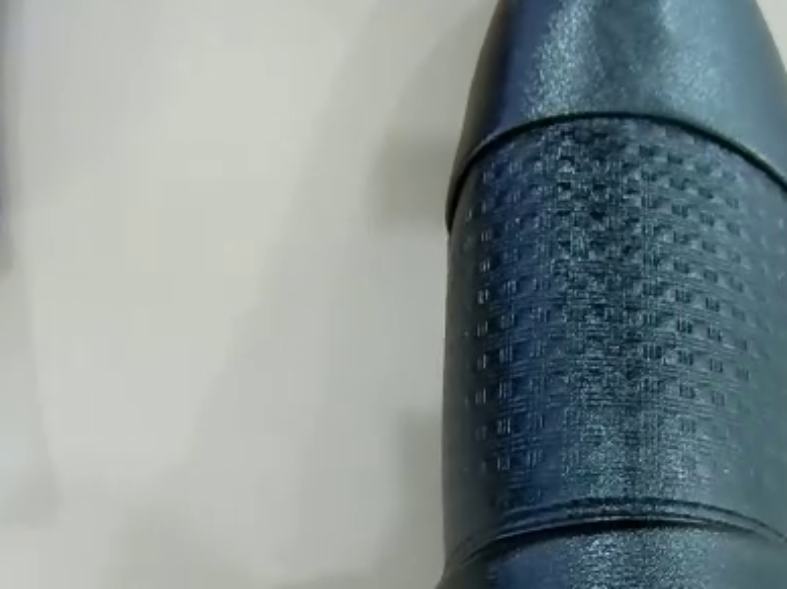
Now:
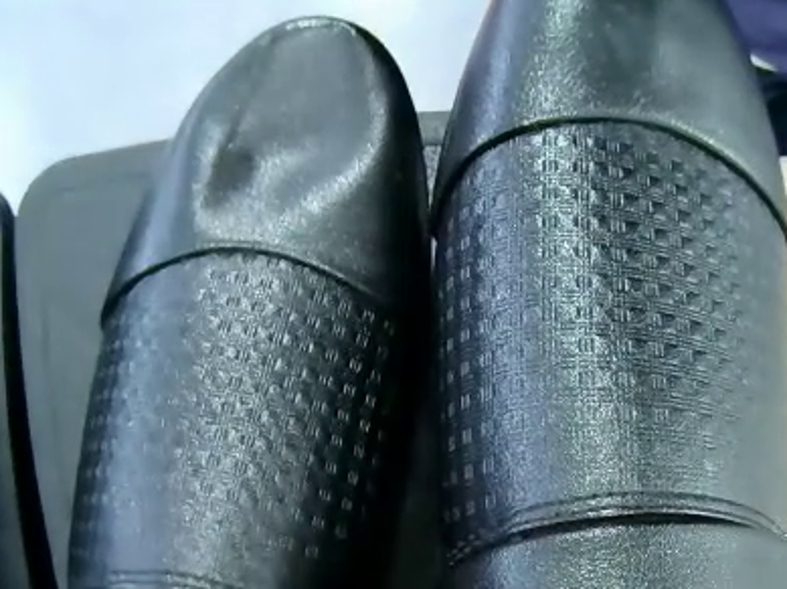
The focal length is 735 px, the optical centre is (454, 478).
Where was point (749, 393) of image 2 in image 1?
moved
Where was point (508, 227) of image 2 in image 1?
moved
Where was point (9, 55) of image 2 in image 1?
out of view
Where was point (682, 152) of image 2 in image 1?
moved
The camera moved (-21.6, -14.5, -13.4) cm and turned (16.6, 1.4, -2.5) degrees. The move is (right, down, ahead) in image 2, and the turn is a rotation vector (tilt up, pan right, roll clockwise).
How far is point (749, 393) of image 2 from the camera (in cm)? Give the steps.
Match in image 1: it moved, so can't triangulate
Estimated depth ≈ 10.9 cm
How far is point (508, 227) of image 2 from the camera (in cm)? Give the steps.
Match in image 1: it moved, so can't triangulate
Estimated depth ≈ 11.6 cm
